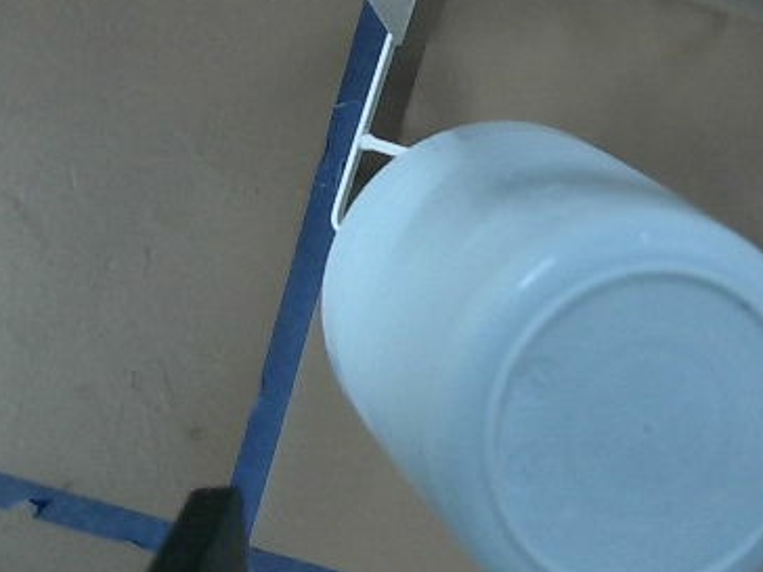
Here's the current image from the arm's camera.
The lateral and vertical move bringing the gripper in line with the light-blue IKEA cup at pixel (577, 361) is 0.3 cm right and 3.4 cm up.
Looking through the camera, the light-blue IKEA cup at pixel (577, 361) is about 12.7 cm away.
